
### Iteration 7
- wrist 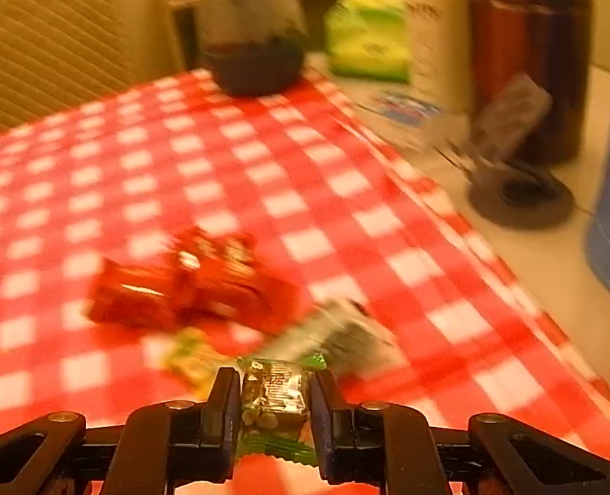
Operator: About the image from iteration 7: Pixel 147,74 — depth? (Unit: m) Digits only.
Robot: 1.425
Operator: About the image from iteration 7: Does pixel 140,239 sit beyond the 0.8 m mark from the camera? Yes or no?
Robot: No.

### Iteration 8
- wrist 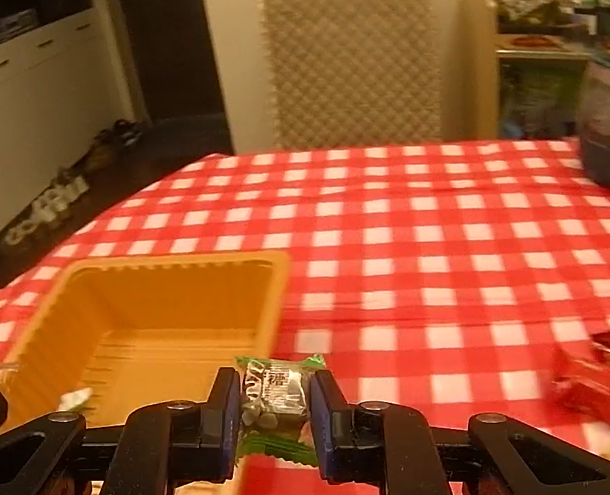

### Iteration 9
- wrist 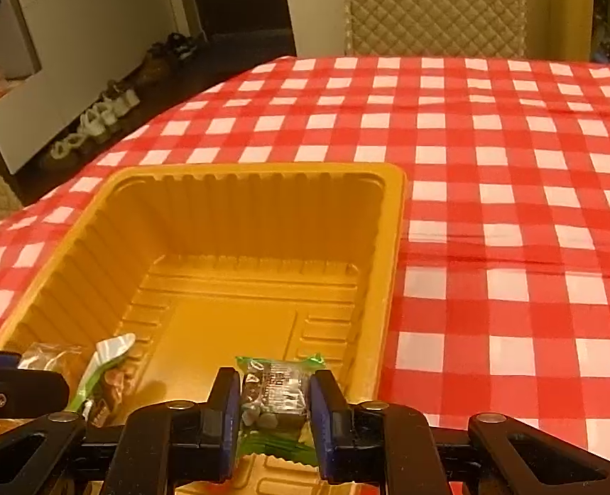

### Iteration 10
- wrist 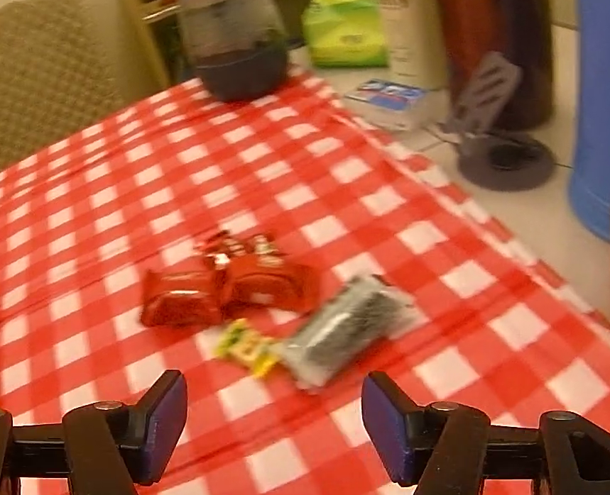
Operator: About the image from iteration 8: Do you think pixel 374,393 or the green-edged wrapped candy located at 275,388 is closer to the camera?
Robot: green-edged wrapped candy located at 275,388
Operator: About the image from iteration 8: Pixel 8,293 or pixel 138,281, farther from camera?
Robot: pixel 8,293
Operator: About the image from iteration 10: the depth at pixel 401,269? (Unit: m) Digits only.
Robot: 0.372
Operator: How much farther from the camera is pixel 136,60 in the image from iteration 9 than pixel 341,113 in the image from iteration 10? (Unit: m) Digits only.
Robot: 2.201
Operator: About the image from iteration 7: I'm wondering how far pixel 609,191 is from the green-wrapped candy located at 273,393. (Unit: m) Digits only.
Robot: 0.278
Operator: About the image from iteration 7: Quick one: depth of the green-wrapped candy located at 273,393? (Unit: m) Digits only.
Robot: 0.134
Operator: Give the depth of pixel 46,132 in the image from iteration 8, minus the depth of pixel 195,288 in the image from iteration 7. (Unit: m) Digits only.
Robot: 2.197
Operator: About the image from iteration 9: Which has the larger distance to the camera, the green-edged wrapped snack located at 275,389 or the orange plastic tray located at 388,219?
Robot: orange plastic tray
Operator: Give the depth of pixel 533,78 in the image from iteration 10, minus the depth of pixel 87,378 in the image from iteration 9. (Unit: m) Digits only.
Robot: 0.157
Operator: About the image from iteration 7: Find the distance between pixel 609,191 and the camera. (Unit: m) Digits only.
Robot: 0.304
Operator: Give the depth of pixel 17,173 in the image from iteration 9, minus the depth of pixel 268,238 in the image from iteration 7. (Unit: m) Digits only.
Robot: 1.651
